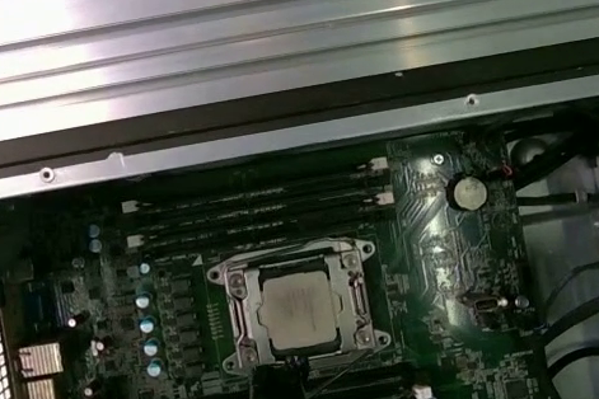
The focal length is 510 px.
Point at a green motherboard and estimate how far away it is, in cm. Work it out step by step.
Position in the image: (144, 315)
Opposite edges: (61, 354), (532, 300)
Span in pixels = √((532 − 61)² + (354 − 300)²) = 474 px
Real span ≈ 28.8 cm
Distance from the camera = focal length × real span ÷ span in pixels = 510 × 28.8 ÷ 474 = 31.0 cm
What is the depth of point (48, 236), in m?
0.32
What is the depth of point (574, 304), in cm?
32.5
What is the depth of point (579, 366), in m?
0.32
